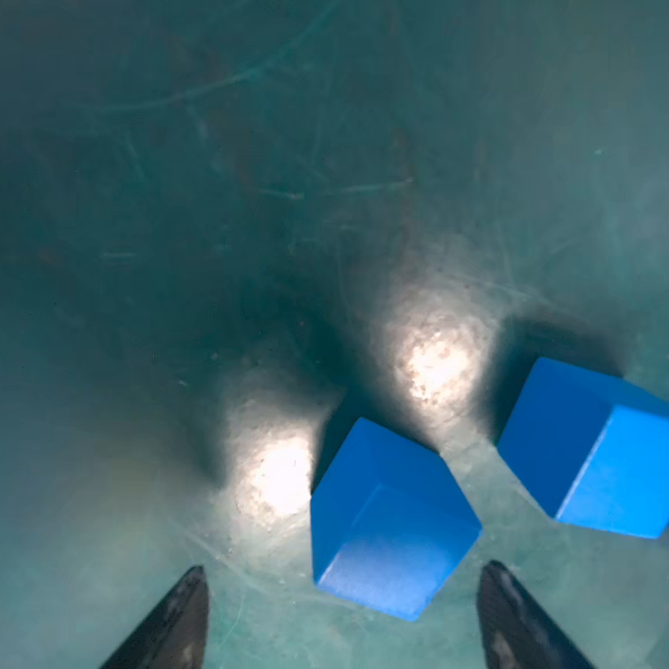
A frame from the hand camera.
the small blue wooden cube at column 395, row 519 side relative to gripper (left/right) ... right
